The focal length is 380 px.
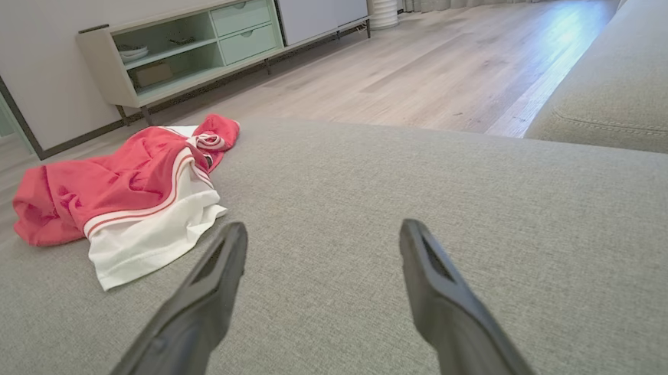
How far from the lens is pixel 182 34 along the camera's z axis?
7.071 ft

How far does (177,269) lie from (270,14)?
2.30 m

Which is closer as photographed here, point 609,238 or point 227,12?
point 609,238

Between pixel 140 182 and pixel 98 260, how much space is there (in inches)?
3.84

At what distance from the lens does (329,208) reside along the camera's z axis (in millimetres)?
308

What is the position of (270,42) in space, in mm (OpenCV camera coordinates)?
(-390, -890, 2332)

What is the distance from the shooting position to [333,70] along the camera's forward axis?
2.36 m

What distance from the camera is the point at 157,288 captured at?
0.27 metres

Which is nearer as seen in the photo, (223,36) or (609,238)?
(609,238)

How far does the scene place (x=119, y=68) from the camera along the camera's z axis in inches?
67.36

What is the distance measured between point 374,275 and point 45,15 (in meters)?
2.23

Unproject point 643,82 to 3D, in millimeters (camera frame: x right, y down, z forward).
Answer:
(397, -135, 493)

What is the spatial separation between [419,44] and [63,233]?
2.57 m

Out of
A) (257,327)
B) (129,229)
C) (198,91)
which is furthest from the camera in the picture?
(198,91)

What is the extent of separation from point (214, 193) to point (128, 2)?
2177 mm

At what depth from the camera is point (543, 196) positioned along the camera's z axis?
27.3 cm

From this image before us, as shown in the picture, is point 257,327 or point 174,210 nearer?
point 257,327

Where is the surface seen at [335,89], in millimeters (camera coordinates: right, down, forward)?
(8, -516, 2005)

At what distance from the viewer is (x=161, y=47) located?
6.815 feet

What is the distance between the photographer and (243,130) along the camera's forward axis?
0.56 metres

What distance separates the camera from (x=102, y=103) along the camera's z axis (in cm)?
200.5

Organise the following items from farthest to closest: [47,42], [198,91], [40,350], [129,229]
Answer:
1. [198,91]
2. [47,42]
3. [129,229]
4. [40,350]

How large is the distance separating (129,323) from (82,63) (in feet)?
7.03
